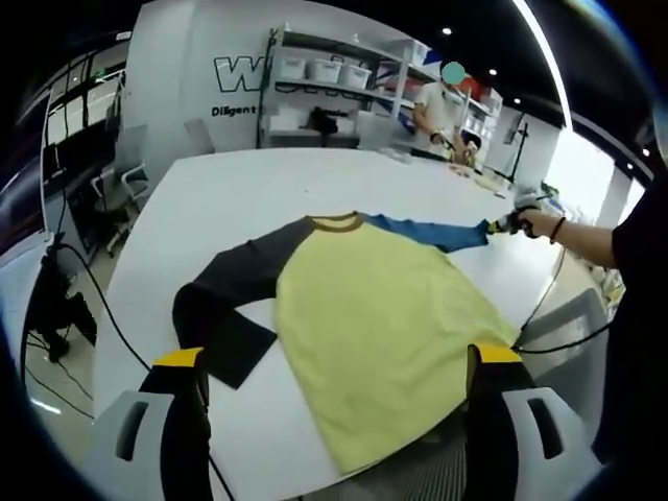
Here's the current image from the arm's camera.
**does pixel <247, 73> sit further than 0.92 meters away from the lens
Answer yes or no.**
Yes.

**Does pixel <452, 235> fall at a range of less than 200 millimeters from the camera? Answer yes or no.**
No.

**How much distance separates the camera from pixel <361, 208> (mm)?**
About 566 millimeters.

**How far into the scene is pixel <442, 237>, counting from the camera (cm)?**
About 50.2 centimeters.

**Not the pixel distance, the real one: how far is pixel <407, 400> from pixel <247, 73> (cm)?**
About 287.2 centimeters.

